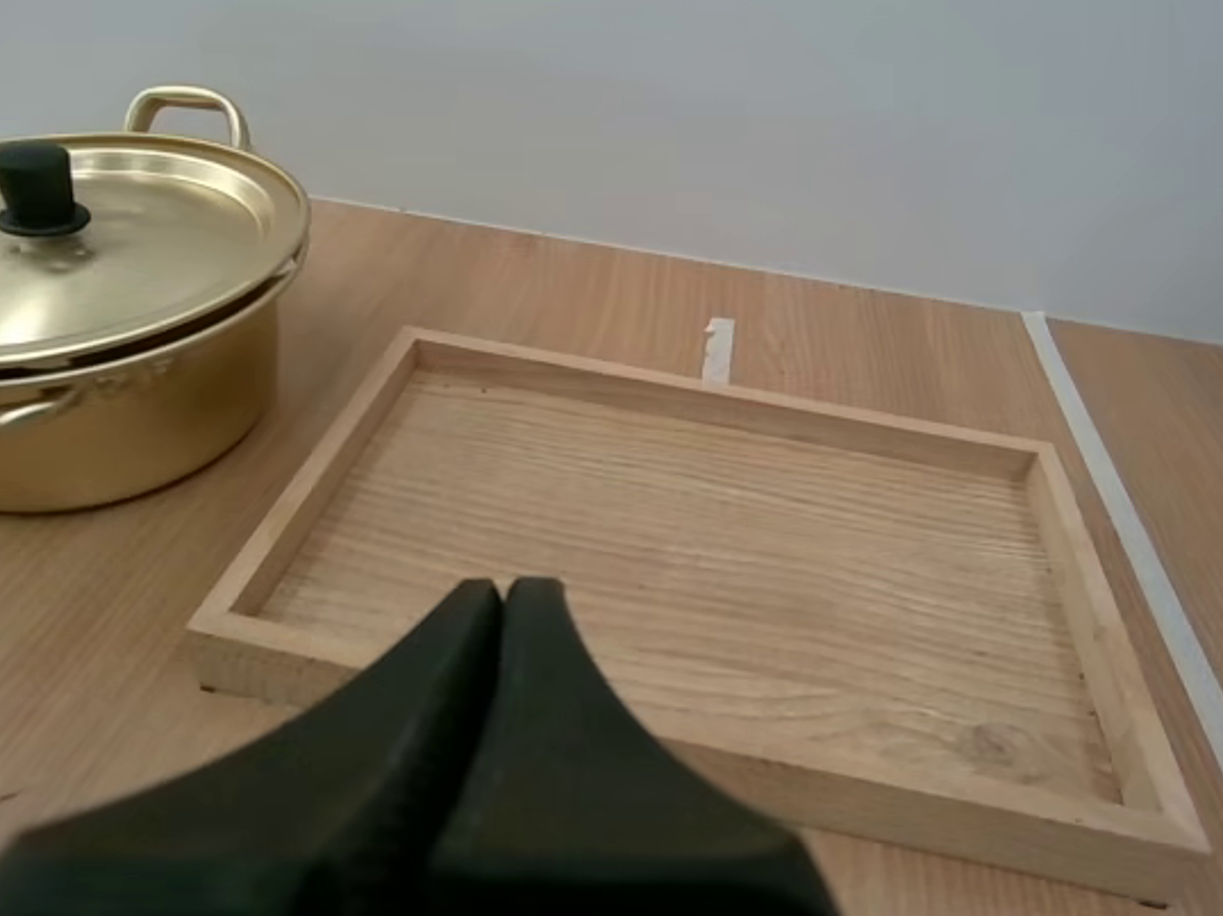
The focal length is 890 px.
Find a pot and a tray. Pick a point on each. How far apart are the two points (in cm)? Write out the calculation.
Pot: at (69, 317), depth ≈ 25.9 cm
Tray: at (717, 530), depth ≈ 30.2 cm
Offset in the image plane ≈ 20.9 cm
Depth offset = 30.2 - 25.9 = 4.3 cm
Straight-line distance = sqrt(offset in the image plane^2 + depth offset^2) = sqrt(20.9^2 + 4.3^2) = 21.3 cm
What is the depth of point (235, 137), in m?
0.369
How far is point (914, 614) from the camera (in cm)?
28.0
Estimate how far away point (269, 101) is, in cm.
47.6
